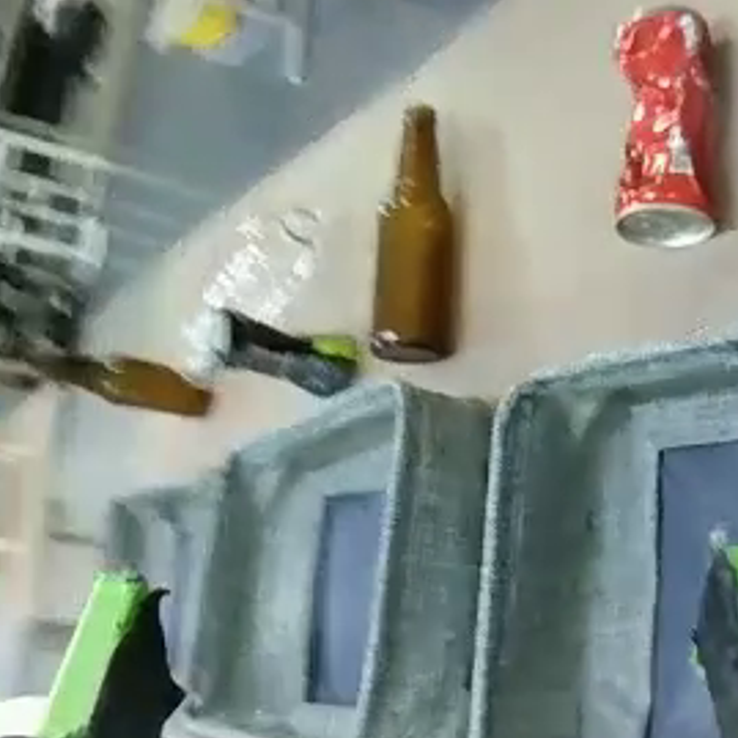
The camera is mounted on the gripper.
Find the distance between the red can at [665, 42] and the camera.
Maybe 0.506 meters.
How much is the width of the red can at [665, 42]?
It measures about 0.046 meters.
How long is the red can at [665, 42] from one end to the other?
Maybe 0.129 meters.
